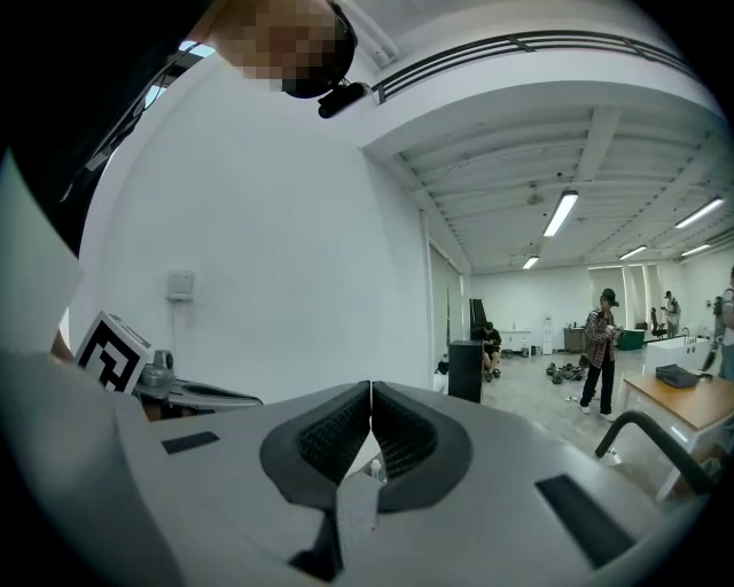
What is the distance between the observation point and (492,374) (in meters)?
3.094

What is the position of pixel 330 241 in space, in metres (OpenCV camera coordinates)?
(-0.214, -0.277, 0.836)

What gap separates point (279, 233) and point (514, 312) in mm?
5872

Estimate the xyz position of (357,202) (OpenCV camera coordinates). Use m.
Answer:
(-0.102, -0.595, 1.015)

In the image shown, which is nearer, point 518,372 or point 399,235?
point 399,235

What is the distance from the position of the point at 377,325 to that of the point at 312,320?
489mm

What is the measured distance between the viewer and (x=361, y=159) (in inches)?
42.24

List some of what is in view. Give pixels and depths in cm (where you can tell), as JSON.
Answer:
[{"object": "table", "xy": [688, 397]}, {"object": "black bin", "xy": [465, 370], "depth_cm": 182.6}]

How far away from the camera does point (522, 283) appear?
4.204 m

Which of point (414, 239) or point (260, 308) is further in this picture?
point (414, 239)

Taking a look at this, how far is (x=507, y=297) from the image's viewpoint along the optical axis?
14.513 feet

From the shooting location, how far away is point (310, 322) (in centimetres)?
72.1

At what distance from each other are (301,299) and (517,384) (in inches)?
154.99

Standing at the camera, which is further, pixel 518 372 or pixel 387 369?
pixel 518 372

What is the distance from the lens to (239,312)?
19.58 inches

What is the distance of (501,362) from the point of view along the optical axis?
388.6cm

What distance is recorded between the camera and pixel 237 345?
19.04 inches

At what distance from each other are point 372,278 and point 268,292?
2.108ft
